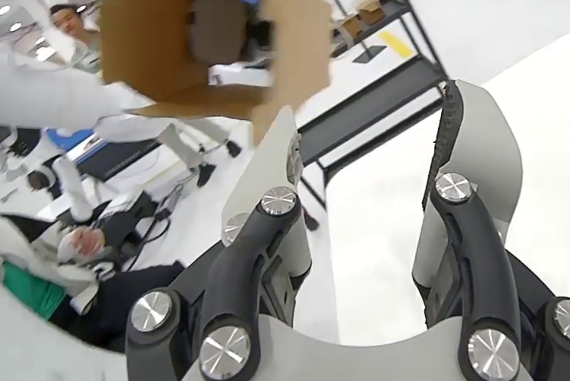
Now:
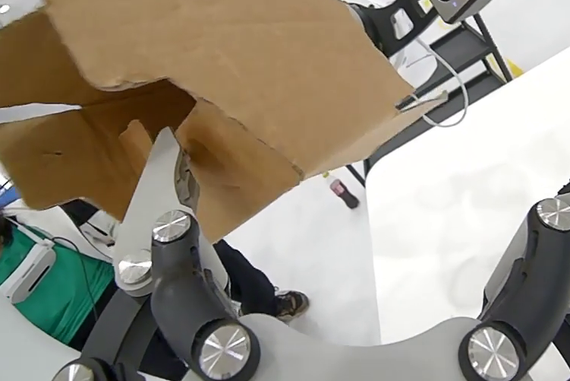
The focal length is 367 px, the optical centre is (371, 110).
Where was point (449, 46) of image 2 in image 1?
[406, 74]
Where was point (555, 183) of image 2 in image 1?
hidden
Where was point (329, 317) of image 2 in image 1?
hidden
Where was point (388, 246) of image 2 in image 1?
[344, 246]
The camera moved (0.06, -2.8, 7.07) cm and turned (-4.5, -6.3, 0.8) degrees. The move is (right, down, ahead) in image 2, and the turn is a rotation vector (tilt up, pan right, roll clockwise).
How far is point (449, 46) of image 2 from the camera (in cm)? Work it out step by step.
In image 1: (406, 74)
Lens distortion: small
Without the rotation = (406, 74) rotated by (4.5, 6.3, -0.8) degrees = (447, 43)
Disparity in y = 43 − 46 = -3 px, too small to triangulate
Depth by eye ≈ 153.3 cm
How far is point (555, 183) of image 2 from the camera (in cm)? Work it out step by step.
In image 1: hidden, so can't triangulate
Depth by eye ≈ 42.1 cm
